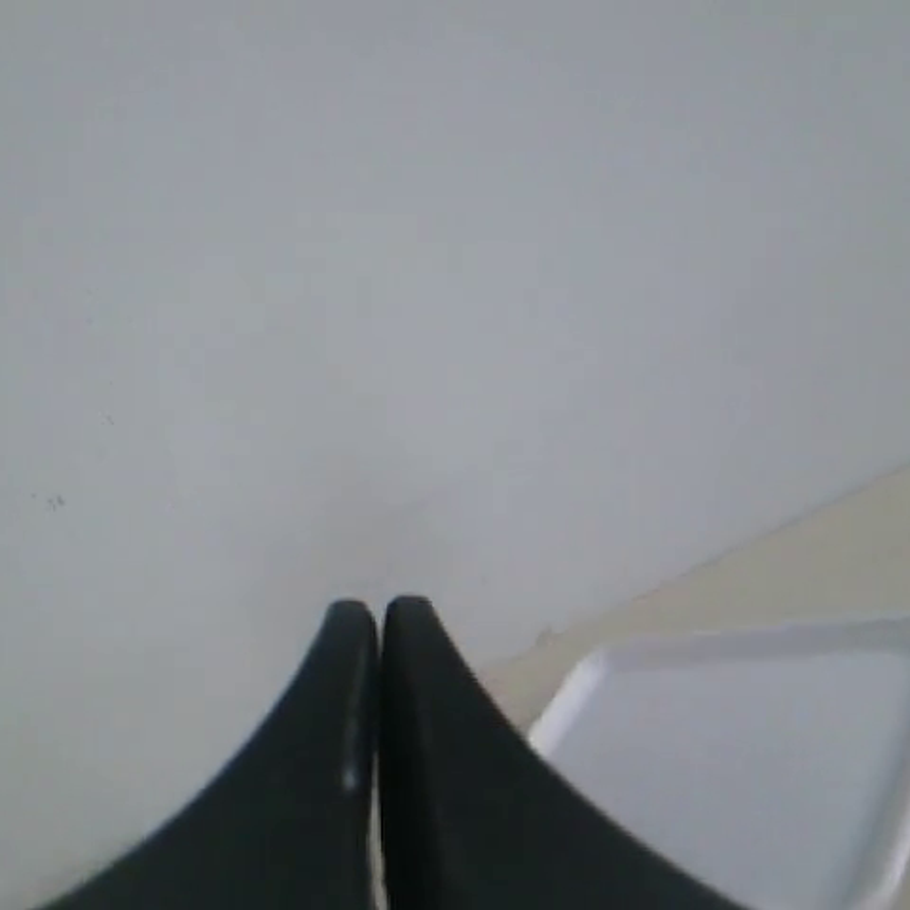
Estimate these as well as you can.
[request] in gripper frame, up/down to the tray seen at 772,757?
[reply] 0.257 m down
